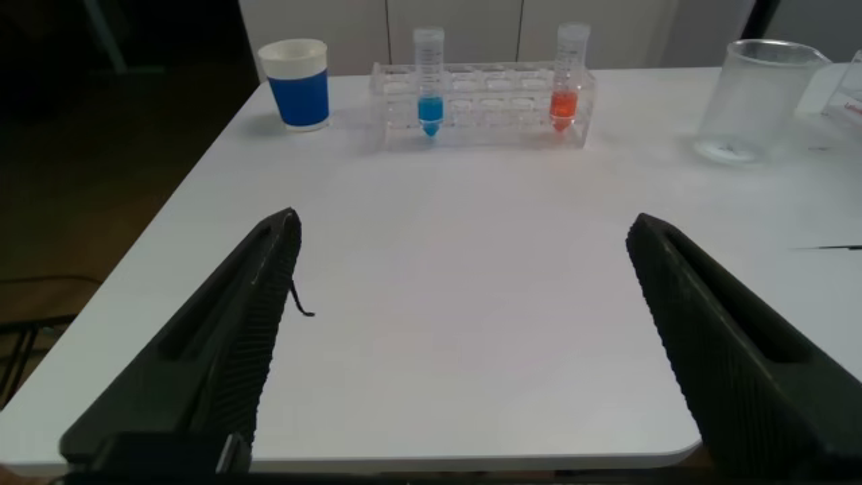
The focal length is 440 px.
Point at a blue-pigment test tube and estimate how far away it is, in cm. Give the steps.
Pixel: (428, 35)
Edges: (428, 27), (428, 135)
Apparent span = 135 − 27 = 108 px
Actual span ≈ 10.9 cm
Depth = focal length × actual span ÷ apparent span = 440 × 10.9 ÷ 108 = 44.4 cm
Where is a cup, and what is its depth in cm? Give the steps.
Pixel: (301, 113)
Edges: (291, 39), (294, 129)
Apparent span = √((294 − 291)² + (129 − 39)²) = 90 px
Actual span ≈ 10.7 cm
Depth = focal length × actual span ÷ apparent span = 440 × 10.7 ÷ 90 = 52.3 cm
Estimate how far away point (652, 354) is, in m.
0.28
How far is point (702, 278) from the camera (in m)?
0.09
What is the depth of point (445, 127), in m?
0.49
